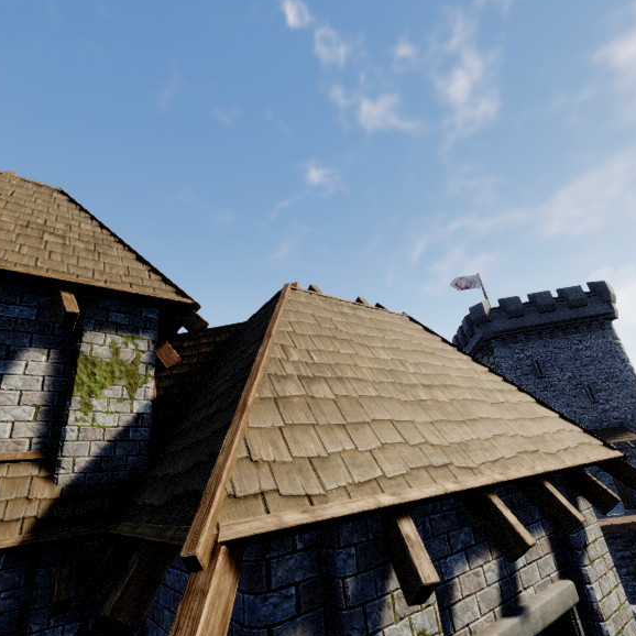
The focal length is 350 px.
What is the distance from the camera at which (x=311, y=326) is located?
4.90 metres

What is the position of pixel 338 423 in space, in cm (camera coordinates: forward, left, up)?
(325, -19, -98)

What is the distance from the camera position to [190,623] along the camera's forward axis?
5.17 ft

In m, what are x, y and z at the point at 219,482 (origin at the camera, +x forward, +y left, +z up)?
(2.14, 0.60, -1.01)

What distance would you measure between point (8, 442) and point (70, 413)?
66 cm

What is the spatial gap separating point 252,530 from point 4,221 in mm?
6121

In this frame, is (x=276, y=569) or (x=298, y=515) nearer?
(x=298, y=515)

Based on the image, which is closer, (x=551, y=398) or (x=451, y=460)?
(x=451, y=460)

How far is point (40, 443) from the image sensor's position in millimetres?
4329

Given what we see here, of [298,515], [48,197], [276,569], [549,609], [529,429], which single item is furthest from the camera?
[48,197]

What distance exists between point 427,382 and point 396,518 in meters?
2.48

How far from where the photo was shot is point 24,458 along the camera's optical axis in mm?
4152

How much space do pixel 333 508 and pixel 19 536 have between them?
3419mm

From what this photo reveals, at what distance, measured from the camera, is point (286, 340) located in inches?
164

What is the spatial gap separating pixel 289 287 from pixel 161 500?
3.56 metres

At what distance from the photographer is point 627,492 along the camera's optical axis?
24874mm

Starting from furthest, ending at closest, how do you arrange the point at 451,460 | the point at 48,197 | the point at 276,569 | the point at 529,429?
the point at 48,197
the point at 529,429
the point at 451,460
the point at 276,569

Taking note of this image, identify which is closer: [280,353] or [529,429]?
[280,353]

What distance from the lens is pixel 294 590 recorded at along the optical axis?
2.47 m

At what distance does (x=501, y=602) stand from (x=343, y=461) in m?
2.57

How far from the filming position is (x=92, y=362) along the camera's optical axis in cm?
483

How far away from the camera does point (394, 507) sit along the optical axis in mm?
2670

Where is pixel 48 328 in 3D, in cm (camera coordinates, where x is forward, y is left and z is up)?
(488, 367, -15)
